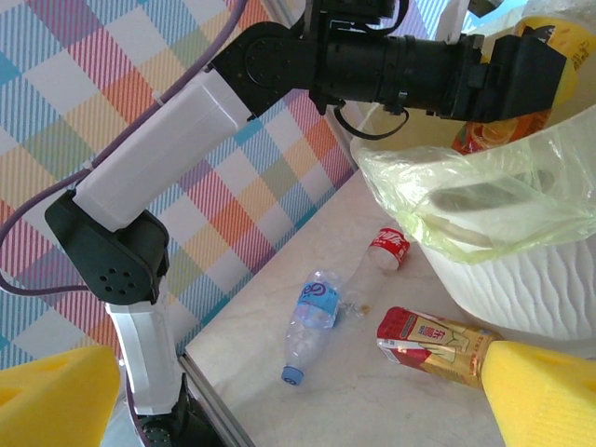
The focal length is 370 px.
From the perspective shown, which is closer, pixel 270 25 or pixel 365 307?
pixel 270 25

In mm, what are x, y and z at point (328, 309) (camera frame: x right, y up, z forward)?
(57, -139, 600)

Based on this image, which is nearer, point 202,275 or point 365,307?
point 365,307

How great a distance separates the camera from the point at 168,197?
0.807 m

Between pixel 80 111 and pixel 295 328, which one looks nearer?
pixel 295 328

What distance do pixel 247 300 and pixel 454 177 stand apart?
0.629m

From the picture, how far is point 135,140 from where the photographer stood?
1.043ft

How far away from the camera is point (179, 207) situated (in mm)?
824

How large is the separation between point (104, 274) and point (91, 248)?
3.4 cm

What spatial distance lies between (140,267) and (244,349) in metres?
0.400

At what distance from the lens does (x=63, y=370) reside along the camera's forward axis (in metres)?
0.076

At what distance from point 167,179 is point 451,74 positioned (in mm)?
260

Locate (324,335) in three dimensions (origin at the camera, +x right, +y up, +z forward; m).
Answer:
(0.051, -0.183, 0.602)

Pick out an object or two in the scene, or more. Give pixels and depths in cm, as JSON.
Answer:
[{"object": "bin", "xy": [540, 280], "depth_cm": 32.8}]

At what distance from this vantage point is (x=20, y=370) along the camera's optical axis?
0.076 m

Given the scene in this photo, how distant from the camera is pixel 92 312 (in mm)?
750

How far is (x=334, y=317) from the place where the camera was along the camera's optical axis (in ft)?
2.000

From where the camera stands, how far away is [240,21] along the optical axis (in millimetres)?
846
